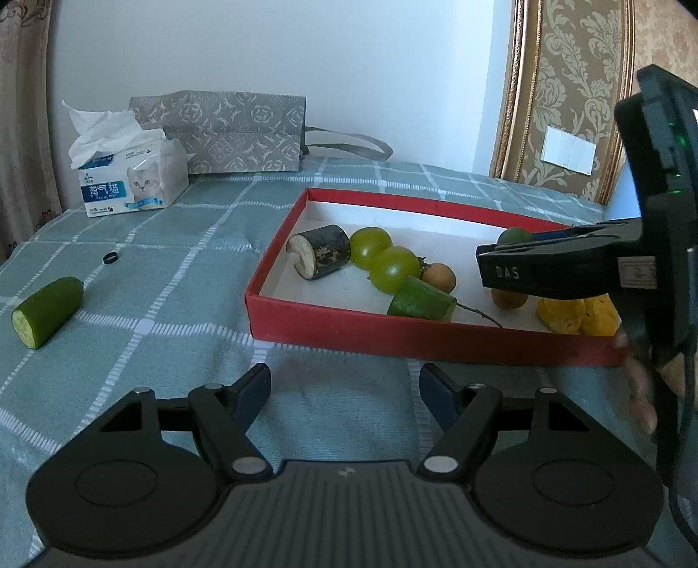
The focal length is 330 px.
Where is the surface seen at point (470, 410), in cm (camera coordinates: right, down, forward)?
(3.5, 3.3, 8.3)

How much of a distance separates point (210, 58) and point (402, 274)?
74.7cm

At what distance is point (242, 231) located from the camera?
1.008 feet

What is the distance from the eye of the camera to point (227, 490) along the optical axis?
0.052m

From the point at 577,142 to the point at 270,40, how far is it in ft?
2.568

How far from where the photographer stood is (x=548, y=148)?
626 mm

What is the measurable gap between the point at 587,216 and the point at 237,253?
61.9 centimetres

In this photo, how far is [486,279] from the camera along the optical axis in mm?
161

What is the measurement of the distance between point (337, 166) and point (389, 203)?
238mm

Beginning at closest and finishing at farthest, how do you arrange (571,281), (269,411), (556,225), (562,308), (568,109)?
(571,281), (269,411), (562,308), (556,225), (568,109)

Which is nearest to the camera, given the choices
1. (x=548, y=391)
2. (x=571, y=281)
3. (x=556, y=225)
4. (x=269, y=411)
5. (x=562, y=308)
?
(x=548, y=391)

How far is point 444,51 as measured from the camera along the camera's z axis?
58.8cm

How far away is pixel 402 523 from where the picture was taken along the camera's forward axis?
45 mm

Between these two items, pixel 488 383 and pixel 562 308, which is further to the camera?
pixel 562 308

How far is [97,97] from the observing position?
1.921 feet

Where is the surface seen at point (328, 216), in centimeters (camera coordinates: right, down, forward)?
(-1.9, -7.7, 32.9)

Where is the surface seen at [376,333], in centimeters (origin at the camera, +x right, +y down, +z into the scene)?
(1.6, 2.3, 17.8)

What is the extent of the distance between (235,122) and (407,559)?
1.674ft

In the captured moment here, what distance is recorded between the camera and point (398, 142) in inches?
28.47

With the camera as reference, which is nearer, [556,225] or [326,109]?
[556,225]

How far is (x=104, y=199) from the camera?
320mm

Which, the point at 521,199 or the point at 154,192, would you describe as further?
the point at 521,199

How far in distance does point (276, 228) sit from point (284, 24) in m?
0.597
